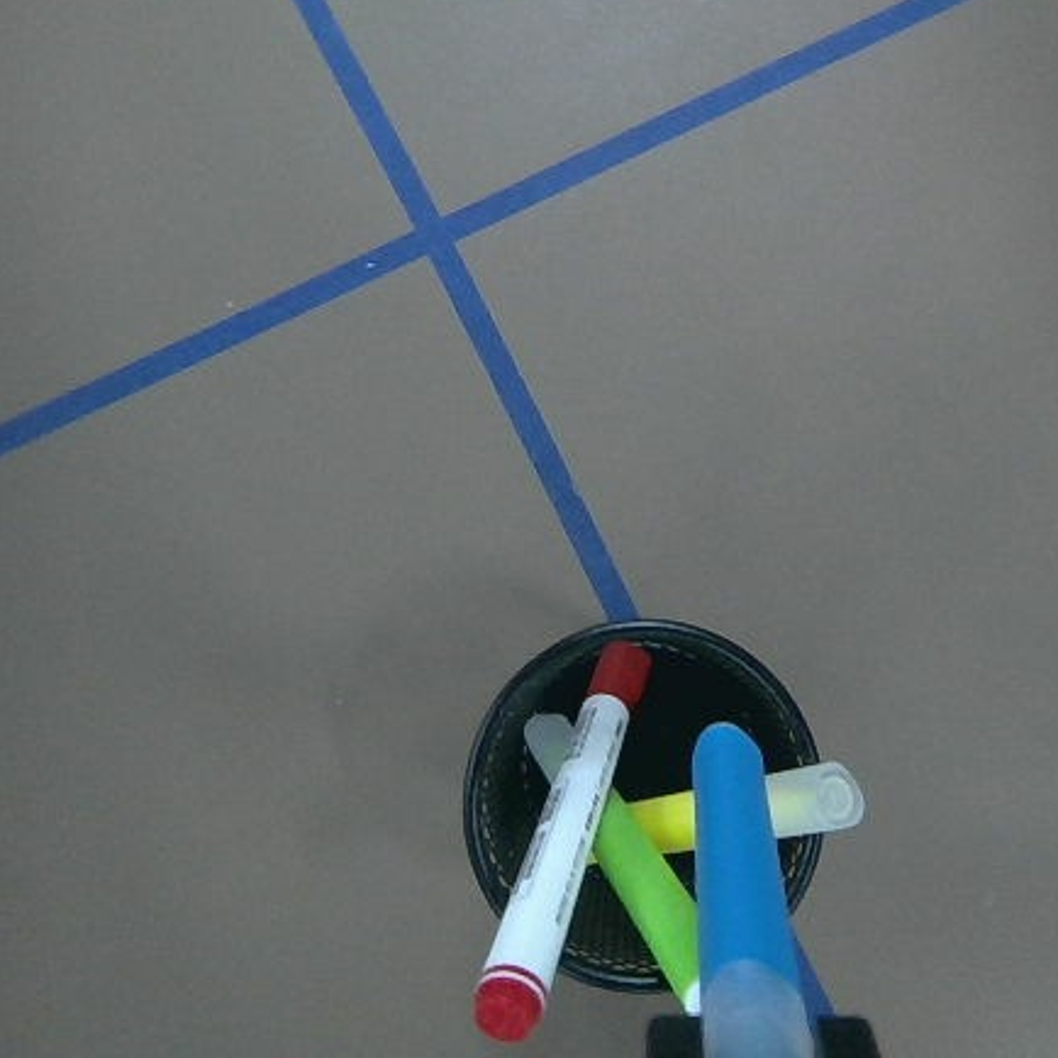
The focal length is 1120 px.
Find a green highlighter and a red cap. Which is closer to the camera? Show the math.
Green highlighter: at (637, 869), depth: about 28.7 cm
Red cap: at (505, 998), depth: about 21.8 cm
Depths: 21.8 < 28.7
Closer: red cap
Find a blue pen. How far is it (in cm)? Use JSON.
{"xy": [754, 1010], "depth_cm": 14.7}
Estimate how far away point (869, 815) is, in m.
0.376
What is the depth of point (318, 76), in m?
0.407
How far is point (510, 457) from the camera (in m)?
0.389
